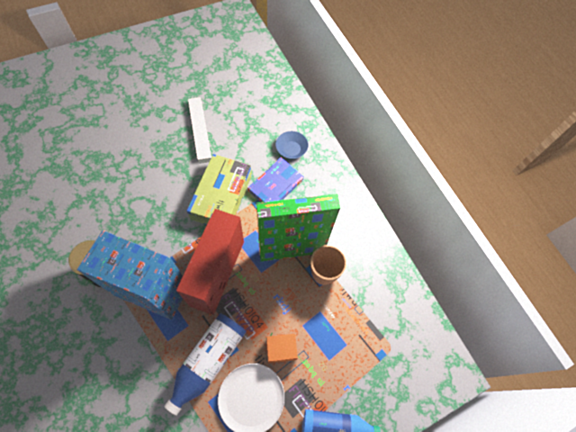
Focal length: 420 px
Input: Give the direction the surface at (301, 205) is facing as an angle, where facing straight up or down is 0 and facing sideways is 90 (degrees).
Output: about 0 degrees
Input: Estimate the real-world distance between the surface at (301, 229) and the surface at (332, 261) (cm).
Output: about 17 cm
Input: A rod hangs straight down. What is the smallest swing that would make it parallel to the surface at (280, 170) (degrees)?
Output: about 90 degrees
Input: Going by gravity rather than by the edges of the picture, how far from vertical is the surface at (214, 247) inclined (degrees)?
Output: about 90 degrees
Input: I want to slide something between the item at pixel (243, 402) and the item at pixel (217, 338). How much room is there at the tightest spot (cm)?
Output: about 2 cm
